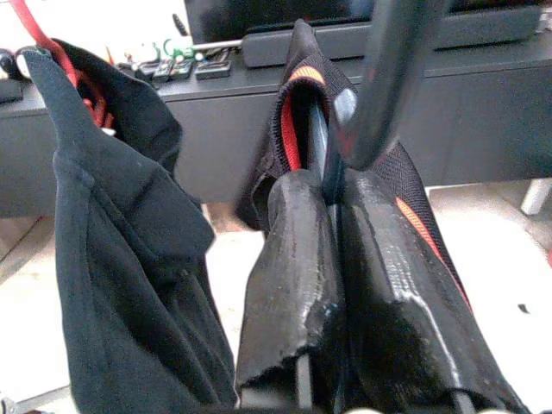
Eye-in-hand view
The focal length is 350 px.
### Estimate the distance between the camera and the blurred rail at pixel 393,78. In inches, please. Answer in JSON.
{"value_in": 2.0}

### What's farther from the viewpoint: point 359,158 or point 493,210? Answer in JSON.
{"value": "point 493,210"}

### how far is it the blurred rail at pixel 393,78 to point 297,166
In inches, please. Answer in JSON.
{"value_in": 2.2}

### Tell me the distance from the viewpoint to the black garment at pixel 302,78. In inches, please. Answer in JSON.
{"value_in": 4.2}

